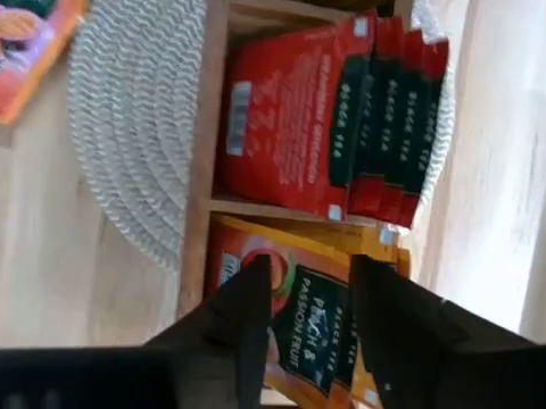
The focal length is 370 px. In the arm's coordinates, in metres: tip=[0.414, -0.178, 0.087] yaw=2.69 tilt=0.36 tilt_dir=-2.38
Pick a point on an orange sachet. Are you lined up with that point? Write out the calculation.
Orange sachet: pixel (309, 318)
Where the gripper would land: (300, 252)
Offset right in the picture ≈ 0.003 m
Offset up in the picture ≈ -0.025 m
Picture right, in the arm's axes = (cos(yaw), sin(yaw)) = (cos(2.69), sin(2.69)) = (-0.900, 0.436)
Picture up, in the arm's axes = (-sin(yaw), cos(yaw)) = (-0.436, -0.900)
Move = offset right × picture right + offset up × picture up = 0.003 × (-0.900, 0.436) + (-0.025) × (-0.436, -0.900) = (0.008, 0.024) m
Target = tip + move = (0.414, -0.178) + (0.008, 0.024) = (0.422, -0.154) m
Length of the move = √(0.008² + 0.024²) = 0.025 m
Lined up (within 0.02 m)? 0.025 ≥ 0.02, so no
